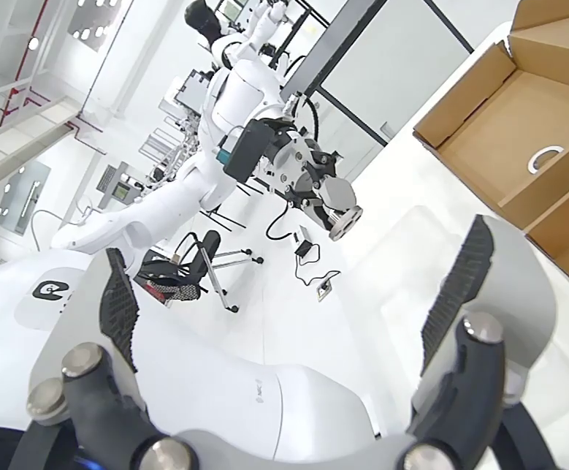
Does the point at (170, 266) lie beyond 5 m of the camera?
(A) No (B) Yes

A

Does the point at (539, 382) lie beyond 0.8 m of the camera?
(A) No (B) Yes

A

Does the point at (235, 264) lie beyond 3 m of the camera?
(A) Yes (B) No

A

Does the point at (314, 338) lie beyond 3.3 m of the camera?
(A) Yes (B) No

B

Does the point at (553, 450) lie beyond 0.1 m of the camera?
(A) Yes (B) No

A

